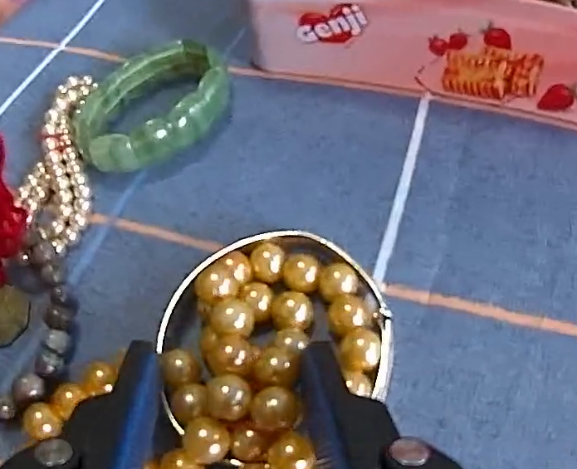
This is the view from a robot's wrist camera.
What is the distance between the gold beads at 263,385 and the surface at 134,93, measured point to point?
Options: 3.1 in | 5.7 in
Answer: 5.7 in
How far is the surface at 318,85 located from the surface at 308,387?
Options: 3.0 in | 8.7 in | 5.1 in
Answer: 5.1 in
does the surface at 134,93 sit closer to the lens than the gold beads at 263,385 does
Options: Yes | No
Answer: No
Where along the depth axis is the surface at 70,358, counting from the camera?
Options: 11.1 in | 5.4 in
Answer: 5.4 in
Which is further into the scene, the surface at 64,62 or the surface at 308,387?
Options: the surface at 64,62 | the surface at 308,387
Answer: the surface at 64,62
Tell me the distance between the camera and the surface at 368,90.
Options: 3.6 in | 7.6 in
Answer: 7.6 in
How far is the surface at 318,85 from where the picture was taken?
Options: 3.7 in | 1.8 in | 7.8 in
Answer: 7.8 in
How far back from the lens is the surface at 257,24?
Options: 1.9 in | 1.0 in | 7.4 in | 3.8 in
Answer: 7.4 in
